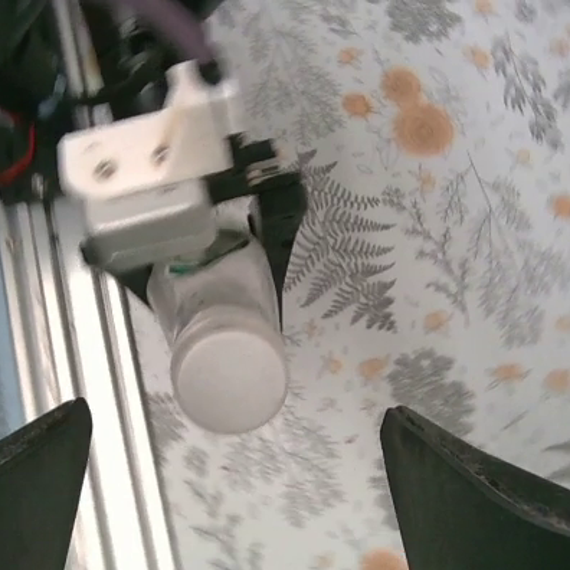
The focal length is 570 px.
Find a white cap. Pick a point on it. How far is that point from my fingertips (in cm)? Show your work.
Where the fingertips would meet: pixel (235, 416), depth ≈ 14.9 cm
White cap: pixel (231, 374), depth ≈ 18.5 cm
Ahead = object depth - fingertip depth = 18.5 - 14.9 = 3.6 cm
Right of the fingertips ≈ -0.2 cm
Down from the fingertips ≈ -0.9 cm
Distance = sqrt(ahead^2 + right^2 + down^2) = sqrt(3.6^2 + (-0.2)^2 + (-0.9)^2) = 3.7 cm
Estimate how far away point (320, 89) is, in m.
0.455
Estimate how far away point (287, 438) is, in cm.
40.4
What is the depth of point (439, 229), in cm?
42.6
